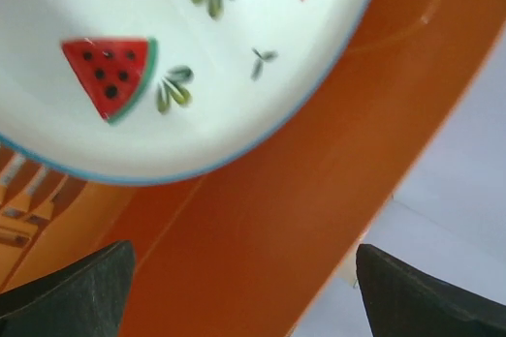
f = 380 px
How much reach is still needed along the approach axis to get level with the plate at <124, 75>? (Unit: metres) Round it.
0.05 metres

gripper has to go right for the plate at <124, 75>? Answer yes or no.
no

